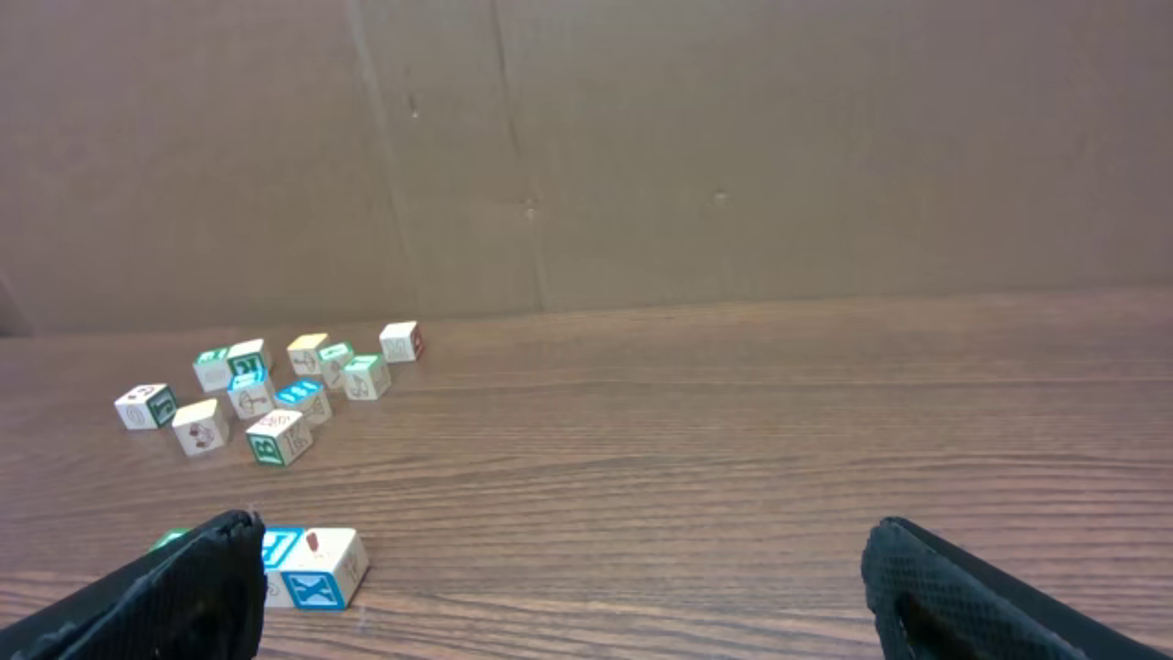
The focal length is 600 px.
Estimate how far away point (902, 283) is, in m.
0.58
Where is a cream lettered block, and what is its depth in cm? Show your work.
Position in the image: (323, 569)
Opposite edges: (281, 569), (367, 569)
Apparent size = 367 - 281 = 86 px
Real size ≈ 4.5 cm
Depth = focal length · real size / apparent size = 600 · 4.5 / 86 = 31.4 cm
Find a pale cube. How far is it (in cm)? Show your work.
Position in the image: (279, 433)
Opposite edges: (272, 414), (288, 464)
Apparent size = √((288 - 272)² + (464 - 414)²) = 52 px
Real size ≈ 4.1 cm
Depth = focal length · real size / apparent size = 600 · 4.1 / 52 = 47.3 cm
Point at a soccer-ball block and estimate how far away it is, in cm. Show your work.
Position in the image: (202, 424)
Opposite edges: (193, 403), (209, 450)
Apparent size = √((209 - 193)² + (450 - 403)²) = 50 px
Real size ≈ 4.1 cm
Depth = focal length · real size / apparent size = 600 · 4.1 / 50 = 49.2 cm
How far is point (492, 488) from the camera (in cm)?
39.9
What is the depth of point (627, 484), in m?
0.39
